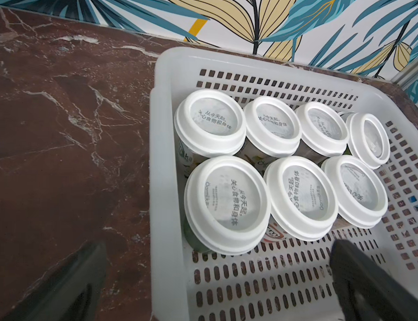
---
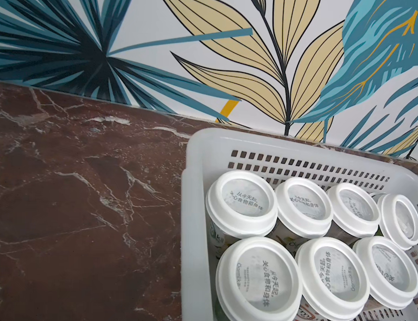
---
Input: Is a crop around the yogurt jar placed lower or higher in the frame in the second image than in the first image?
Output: lower
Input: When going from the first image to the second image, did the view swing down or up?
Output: up
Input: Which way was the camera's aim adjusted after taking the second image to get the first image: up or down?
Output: down
